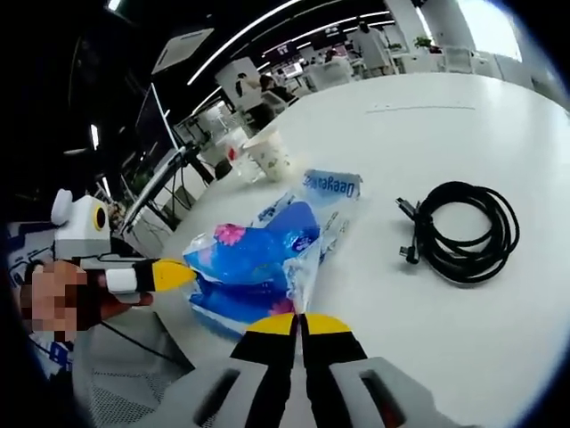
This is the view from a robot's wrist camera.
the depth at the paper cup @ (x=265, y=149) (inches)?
The camera is 11.0 in from the paper cup @ (x=265, y=149).
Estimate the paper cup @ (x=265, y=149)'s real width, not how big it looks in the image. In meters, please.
It's about 0.051 m across.
